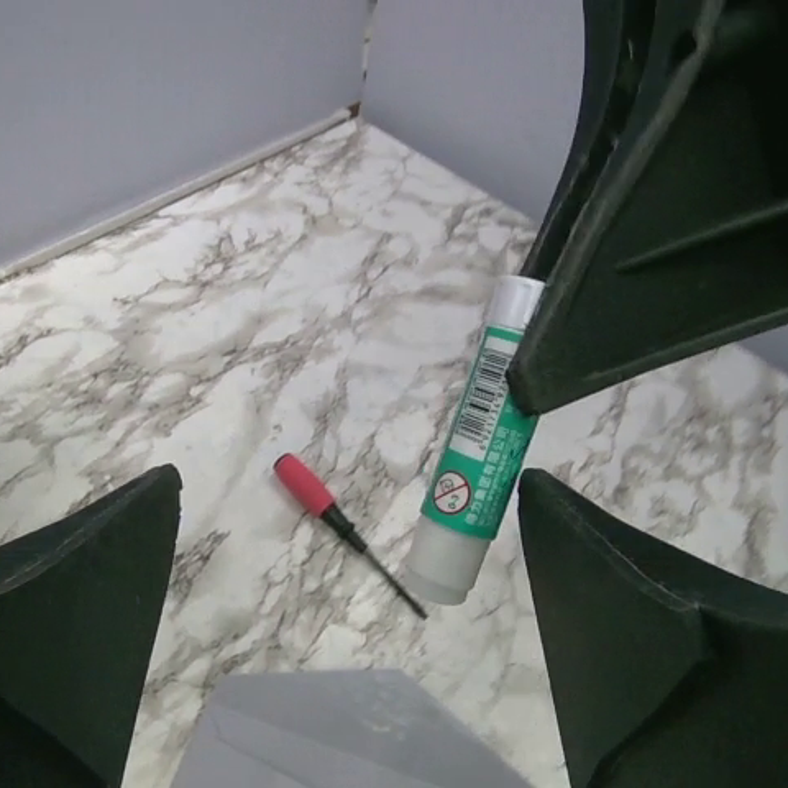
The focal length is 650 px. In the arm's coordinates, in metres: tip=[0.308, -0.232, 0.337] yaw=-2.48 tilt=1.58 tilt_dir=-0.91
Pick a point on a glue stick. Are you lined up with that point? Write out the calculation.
Glue stick: pixel (473, 483)
Where the gripper would land if lowered vertically: (280, 770)
Error right in the image ≈ 0.028 m
Error up in the image ≈ -0.002 m
Image right, in the arm's axes = (cos(yaw), sin(yaw)) = (cos(-2.48), sin(-2.48)) = (-0.789, -0.614)
Image up, in the arm's axes = (-sin(yaw), cos(yaw)) = (0.614, -0.789)
Move = error right × image right + error up × image up = 0.028 × (-0.789, -0.614) + (-0.002) × (0.614, -0.789) = (-0.023, -0.016) m
Goal = tip + move = (0.308, -0.232) + (-0.023, -0.016) = (0.285, -0.248) m
Length of the move = √((-0.023)² + (-0.016)²) = 0.028 m
Lined up (within 0.02 m)? 0.028 ≥ 0.02, so no
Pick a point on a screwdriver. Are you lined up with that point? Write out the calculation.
Screwdriver: pixel (297, 476)
Where the gripper would land if lowered vertically: (280, 770)
Error right in the image ≈ -0.005 m, after correcting for the viewing angle (in raw pixels, the point is right of the landing spot)
Error up in the image ≈ 0.198 m
Image right, in the arm's axes = (cos(yaw), sin(yaw)) = (cos(-2.48), sin(-2.48)) = (-0.789, -0.614)
Image up, in the arm's axes = (-sin(yaw), cos(yaw)) = (0.614, -0.789)
Move = error right × image right + error up × image up = -0.005 × (-0.789, -0.614) + 0.198 × (0.614, -0.789) = (0.126, -0.153) m
Goal = tip + move = (0.308, -0.232) + (0.126, -0.153) = (0.434, -0.385) m
Length of the move = √(0.126² + (-0.153)²) = 0.198 m
Lined up (within 0.02 m)? 0.198 ≥ 0.02, so no
